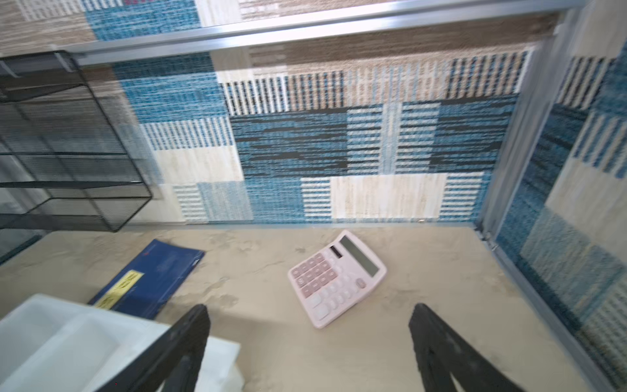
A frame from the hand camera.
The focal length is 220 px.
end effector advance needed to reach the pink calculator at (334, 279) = 21 centimeters
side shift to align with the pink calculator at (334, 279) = right by 4 centimeters
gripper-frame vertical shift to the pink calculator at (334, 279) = down by 20 centimeters
